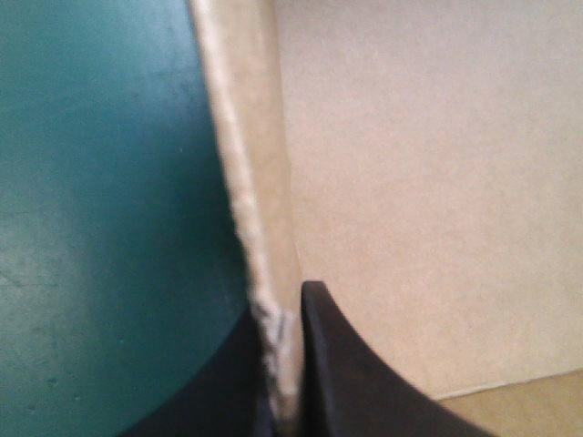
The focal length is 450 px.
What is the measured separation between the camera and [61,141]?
6.34 inches

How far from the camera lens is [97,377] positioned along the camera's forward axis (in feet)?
0.584

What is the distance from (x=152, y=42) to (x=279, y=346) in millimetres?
119

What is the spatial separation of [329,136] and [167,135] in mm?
59

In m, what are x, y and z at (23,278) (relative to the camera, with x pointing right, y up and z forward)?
(-0.098, -0.030, 0.168)

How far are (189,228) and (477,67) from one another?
12.3cm

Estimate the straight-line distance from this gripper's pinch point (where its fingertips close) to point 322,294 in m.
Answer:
0.017

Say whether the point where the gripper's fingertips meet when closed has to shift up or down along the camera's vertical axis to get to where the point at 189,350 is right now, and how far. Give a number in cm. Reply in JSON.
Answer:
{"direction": "down", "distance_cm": 3.0}

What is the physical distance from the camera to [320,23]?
156mm

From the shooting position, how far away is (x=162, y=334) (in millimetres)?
179

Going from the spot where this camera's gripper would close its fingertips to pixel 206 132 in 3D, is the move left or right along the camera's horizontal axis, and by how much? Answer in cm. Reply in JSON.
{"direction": "left", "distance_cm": 3.2}

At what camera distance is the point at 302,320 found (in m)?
0.100

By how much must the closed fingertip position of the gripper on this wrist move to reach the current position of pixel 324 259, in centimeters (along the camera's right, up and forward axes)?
(1.3, 0.7, 5.5)

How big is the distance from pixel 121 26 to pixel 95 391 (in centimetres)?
13.9

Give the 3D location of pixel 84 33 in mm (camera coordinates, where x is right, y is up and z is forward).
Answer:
(-70, 56, 156)

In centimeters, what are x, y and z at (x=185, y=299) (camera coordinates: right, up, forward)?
(-4.0, -4.0, 17.7)

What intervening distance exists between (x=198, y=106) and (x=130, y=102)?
2.4 centimetres

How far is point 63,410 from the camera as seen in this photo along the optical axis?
179mm

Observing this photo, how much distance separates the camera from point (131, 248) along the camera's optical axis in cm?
17.1

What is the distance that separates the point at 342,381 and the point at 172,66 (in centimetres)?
12.7

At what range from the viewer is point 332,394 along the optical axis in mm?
68

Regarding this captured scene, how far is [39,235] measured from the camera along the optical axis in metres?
0.166
